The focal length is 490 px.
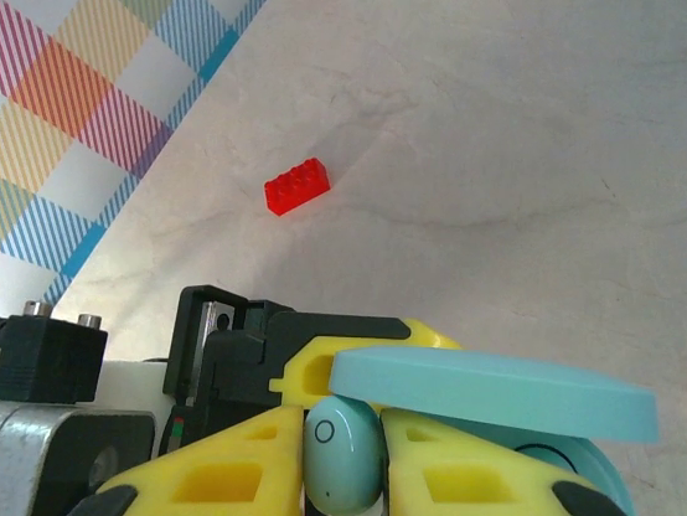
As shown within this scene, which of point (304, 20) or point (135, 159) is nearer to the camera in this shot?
point (304, 20)

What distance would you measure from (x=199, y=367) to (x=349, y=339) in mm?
50

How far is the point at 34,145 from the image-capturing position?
59.1 centimetres

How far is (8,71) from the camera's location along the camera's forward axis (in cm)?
54.1

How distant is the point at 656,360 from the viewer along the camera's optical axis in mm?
307

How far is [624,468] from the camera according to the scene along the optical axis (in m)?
0.29

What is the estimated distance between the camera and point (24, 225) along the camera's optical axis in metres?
0.62

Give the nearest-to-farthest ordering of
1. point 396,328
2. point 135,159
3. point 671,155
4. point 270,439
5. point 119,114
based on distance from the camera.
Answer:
point 270,439, point 396,328, point 671,155, point 119,114, point 135,159

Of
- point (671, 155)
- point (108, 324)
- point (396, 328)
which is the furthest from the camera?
point (108, 324)

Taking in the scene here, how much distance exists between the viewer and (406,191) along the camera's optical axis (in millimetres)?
441

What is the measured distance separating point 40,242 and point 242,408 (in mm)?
640

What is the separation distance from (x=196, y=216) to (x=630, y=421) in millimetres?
542

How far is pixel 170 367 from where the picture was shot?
0.15m

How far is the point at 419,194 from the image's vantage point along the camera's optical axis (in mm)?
433

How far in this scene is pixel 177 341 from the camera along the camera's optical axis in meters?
0.15

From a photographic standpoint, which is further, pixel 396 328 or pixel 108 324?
pixel 108 324

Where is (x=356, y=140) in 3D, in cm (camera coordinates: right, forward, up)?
(1.3, 49.2, 11.9)

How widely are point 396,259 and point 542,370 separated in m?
0.34

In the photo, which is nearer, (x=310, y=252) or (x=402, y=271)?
(x=402, y=271)

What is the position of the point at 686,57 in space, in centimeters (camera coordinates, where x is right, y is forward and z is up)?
(25.8, 36.6, 15.1)

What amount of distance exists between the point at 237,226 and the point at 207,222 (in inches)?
1.83

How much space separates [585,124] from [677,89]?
2.53 inches

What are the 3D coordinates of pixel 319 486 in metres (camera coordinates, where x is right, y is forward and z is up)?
(-0.004, 0.084, -0.039)
